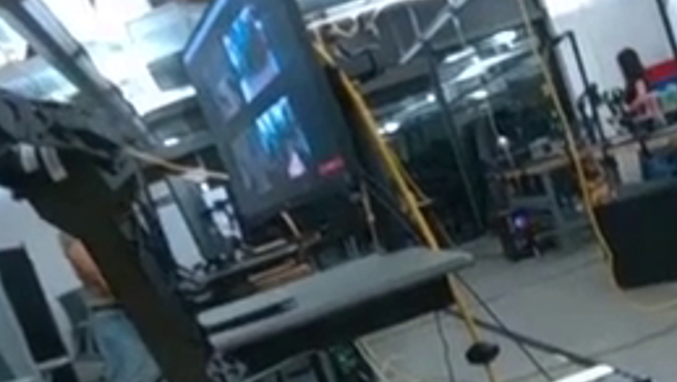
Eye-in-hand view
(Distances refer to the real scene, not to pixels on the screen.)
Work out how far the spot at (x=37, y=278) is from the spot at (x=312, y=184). ~3.57 m.
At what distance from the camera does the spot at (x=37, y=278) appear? ~4.44 m.
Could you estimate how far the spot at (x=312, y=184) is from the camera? ~1.25 m.
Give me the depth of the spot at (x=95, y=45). ~4.41 m.
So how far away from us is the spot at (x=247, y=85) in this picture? ~1.38 m.
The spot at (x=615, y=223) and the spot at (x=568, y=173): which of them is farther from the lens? The spot at (x=568, y=173).
